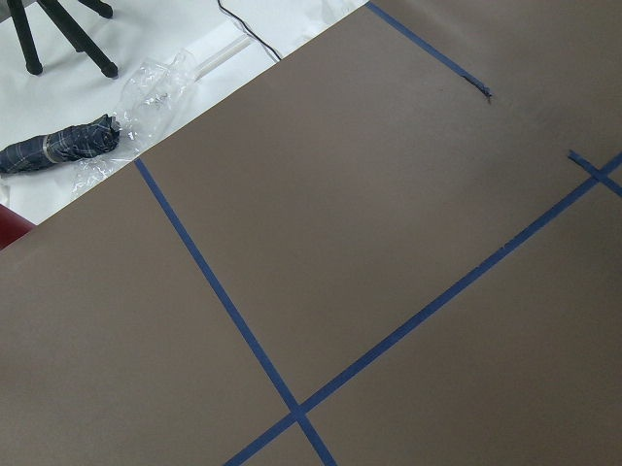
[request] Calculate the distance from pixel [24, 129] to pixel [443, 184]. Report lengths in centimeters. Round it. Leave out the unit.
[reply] 77
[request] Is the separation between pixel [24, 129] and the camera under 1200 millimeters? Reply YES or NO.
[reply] YES
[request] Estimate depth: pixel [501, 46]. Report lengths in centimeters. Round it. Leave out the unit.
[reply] 58
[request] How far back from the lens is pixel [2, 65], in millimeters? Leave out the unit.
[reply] 936
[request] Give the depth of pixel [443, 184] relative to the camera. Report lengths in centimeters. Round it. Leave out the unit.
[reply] 52
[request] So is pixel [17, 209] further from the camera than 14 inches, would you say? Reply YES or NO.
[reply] YES
